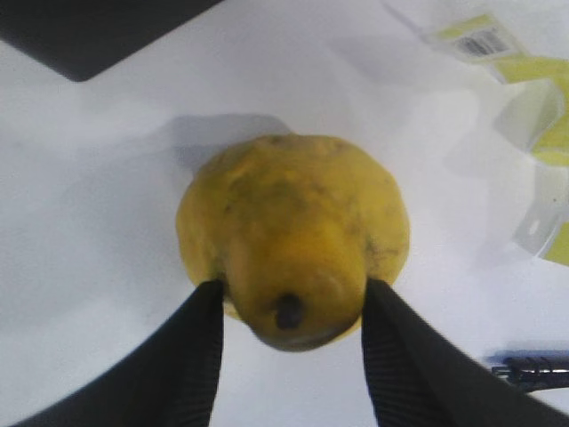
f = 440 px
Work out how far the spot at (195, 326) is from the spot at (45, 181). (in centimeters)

approximately 9.8 cm

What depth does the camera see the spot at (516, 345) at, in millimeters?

approximately 204 mm

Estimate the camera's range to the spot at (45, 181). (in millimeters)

approximately 157 mm

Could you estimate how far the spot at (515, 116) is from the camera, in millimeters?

approximately 191 mm

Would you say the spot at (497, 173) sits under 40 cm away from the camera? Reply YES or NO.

YES

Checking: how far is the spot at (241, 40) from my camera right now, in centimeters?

approximately 16.5 cm

